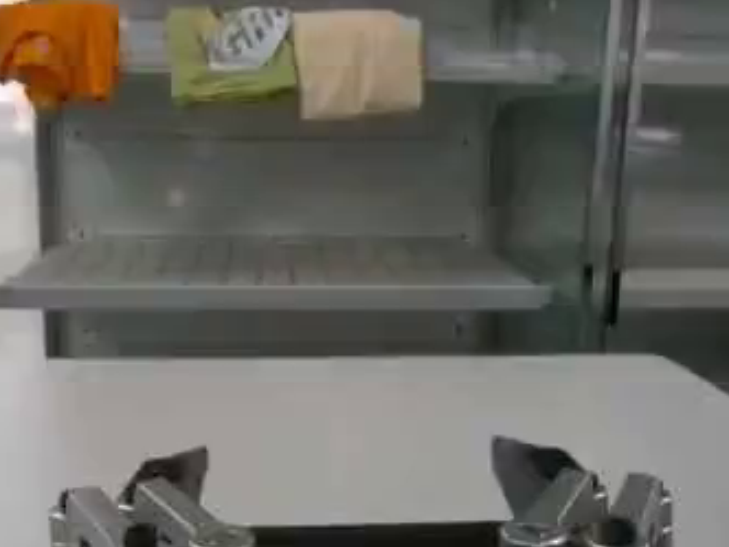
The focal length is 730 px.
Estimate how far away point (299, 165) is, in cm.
149.9
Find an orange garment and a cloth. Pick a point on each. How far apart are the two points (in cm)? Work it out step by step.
Orange garment: at (53, 49), depth ~ 105.2 cm
Cloth: at (356, 45), depth ~ 109.8 cm
Difference in the image plane ~ 44.2 cm
Depth difference = 109.8 - 105.2 = 4.6 cm
Distance = sqrt(difference in the image plane**2 + depth difference**2) = sqrt(44.2**2 + 4.6**2) = 44.4 cm
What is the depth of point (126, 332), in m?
1.539
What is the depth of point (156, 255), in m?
1.364
